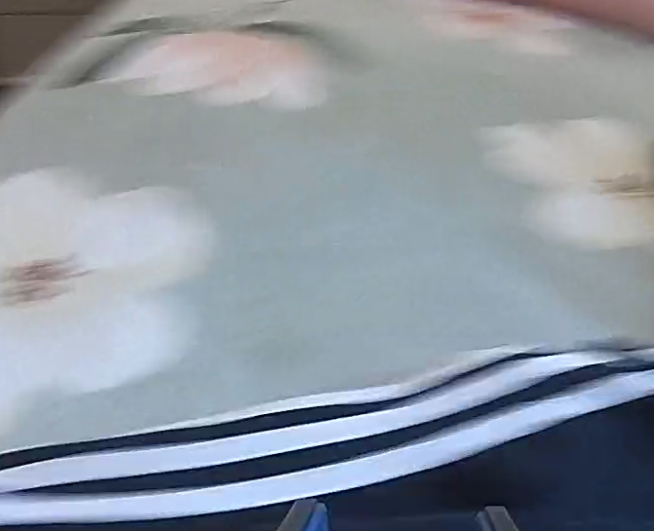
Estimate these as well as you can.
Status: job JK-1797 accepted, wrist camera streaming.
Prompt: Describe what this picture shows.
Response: A slightly blurry close view shows a pale green surface with large white and peach flowers, and dark fabric with white stripes in front of it, with two gripper tips at the bottom edge.

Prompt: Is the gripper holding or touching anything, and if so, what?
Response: The gripper doesn't seem to be holding anything, though its tips are close to or against the dark fabric with white stripes.

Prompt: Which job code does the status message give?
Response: Job JK-1797

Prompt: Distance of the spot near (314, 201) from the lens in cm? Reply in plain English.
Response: 42.2 cm.

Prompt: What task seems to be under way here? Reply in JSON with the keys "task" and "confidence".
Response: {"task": "handling or folding a dark striped piece of fabric", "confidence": "low"}

